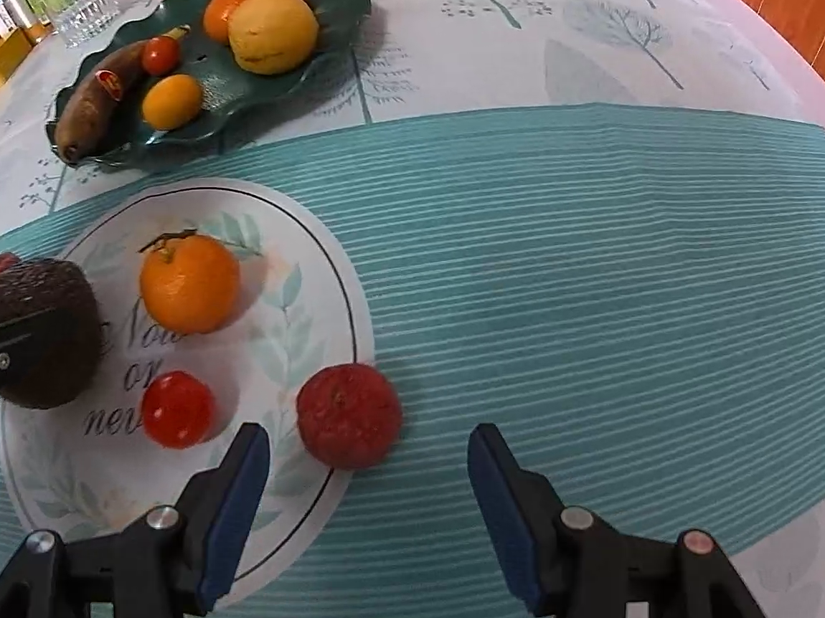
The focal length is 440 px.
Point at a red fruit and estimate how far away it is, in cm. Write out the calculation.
Position in the image: (349, 408)
Opposite edges: (345, 364), (354, 468)
Size in pixels = √((354 − 345)² + (468 − 364)²) = 104 px
Real size ≈ 3.2 cm
Depth = focal length × real size ÷ size in pixels = 440 × 3.2 ÷ 104 = 13.5 cm
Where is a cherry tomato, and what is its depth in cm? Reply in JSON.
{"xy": [177, 408], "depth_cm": 13.9}
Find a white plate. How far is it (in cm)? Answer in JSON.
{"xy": [81, 467], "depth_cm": 15.4}
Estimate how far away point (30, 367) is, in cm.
12.6
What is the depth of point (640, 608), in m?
0.108
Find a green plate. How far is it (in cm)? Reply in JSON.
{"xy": [340, 1], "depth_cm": 24.8}
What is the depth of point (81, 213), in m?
0.218
